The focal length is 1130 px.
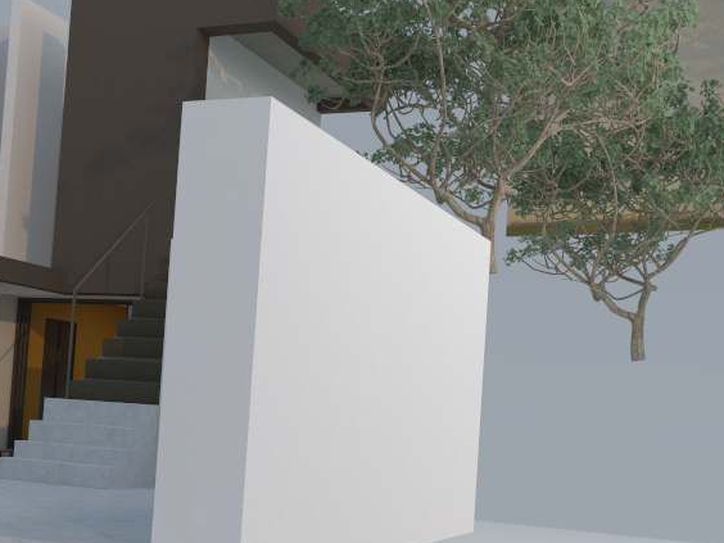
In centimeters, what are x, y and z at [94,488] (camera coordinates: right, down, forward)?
(-224, 181, 927)

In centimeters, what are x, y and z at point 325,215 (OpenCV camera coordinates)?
(-20, -30, 613)

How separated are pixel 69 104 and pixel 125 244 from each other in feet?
6.26

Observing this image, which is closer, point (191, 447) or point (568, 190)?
point (191, 447)

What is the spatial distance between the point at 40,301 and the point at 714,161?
9840 mm

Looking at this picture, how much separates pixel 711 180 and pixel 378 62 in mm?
7798

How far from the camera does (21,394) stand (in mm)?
14170

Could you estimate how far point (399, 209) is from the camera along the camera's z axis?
7.26 meters

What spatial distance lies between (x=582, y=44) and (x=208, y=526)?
693 cm

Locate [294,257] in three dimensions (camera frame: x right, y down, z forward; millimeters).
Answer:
(-343, -70, 5762)

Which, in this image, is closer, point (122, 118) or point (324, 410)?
point (324, 410)

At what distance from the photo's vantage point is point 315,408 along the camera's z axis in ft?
19.8

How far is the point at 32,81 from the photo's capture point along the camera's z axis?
47.7 ft

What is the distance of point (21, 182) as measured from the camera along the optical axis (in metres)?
14.3

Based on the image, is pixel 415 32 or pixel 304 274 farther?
pixel 415 32

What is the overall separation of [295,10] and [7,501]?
24.1 feet

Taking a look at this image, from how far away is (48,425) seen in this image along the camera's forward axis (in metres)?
10.0

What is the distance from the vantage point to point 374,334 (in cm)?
686

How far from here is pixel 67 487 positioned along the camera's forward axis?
9200 millimetres

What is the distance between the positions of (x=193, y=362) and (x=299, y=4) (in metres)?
7.28

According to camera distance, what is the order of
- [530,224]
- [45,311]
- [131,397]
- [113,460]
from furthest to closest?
[530,224] > [45,311] > [131,397] > [113,460]

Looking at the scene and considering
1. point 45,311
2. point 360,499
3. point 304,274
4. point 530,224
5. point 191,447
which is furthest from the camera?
point 530,224

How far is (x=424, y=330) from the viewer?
25.5 feet
